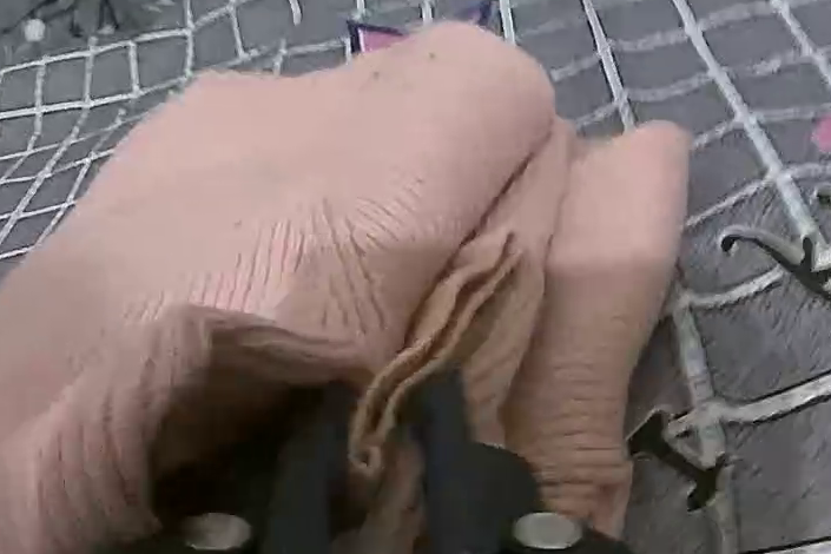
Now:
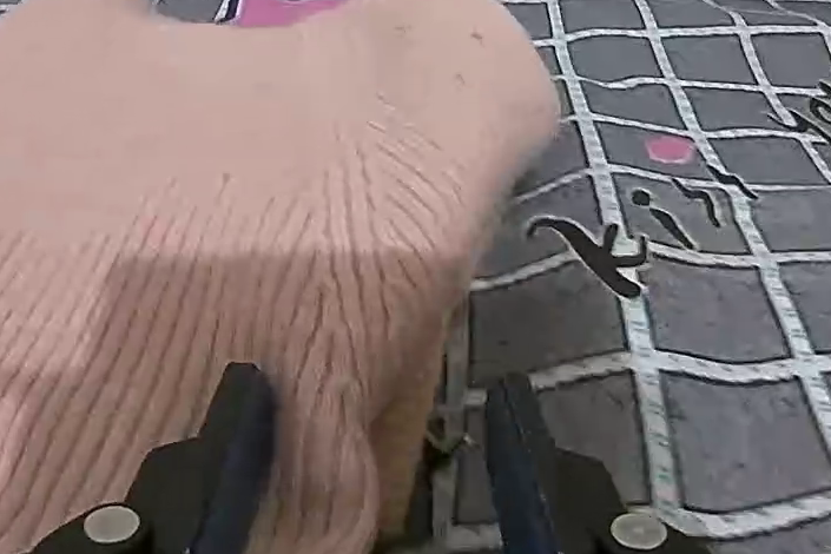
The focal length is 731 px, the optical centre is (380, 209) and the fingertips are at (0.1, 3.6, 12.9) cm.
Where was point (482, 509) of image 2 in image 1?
[766, 535]
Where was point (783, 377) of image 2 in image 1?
out of view
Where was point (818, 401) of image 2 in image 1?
out of view
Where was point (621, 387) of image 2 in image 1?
out of view
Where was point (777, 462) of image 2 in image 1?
out of view
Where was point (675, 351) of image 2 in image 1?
out of view
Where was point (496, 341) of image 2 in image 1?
[730, 367]
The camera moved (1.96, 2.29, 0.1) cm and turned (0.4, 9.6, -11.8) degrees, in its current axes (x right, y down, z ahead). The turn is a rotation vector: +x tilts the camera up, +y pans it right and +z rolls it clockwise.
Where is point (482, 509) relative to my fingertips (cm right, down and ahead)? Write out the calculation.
Same point in image 1: (766, 535)
Lens distortion: too large to triangulate
Depth ~ 12.5 cm
Right of the camera ~ 1.9 cm
Down from the camera ~ 5.5 cm
From the fingertips = (right, down, depth) - fingertips = (1.9, 5.5, 12.5) - (0.1, 3.6, 12.9) = (1.8, 1.9, -0.4) cm
Between the fingers? maybe
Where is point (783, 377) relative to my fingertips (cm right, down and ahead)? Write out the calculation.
Same point in image 1: out of view, so can't triangulate
Depth ~ 14.0 cm
Right of the camera ~ 8.9 cm
Down from the camera ~ 3.7 cm
From the fingertips = (right, down, depth) - fingertips = (8.9, 3.7, 14.0) - (0.1, 3.6, 12.9) = (8.8, 0.1, 1.1) cm
Between the fingers? no
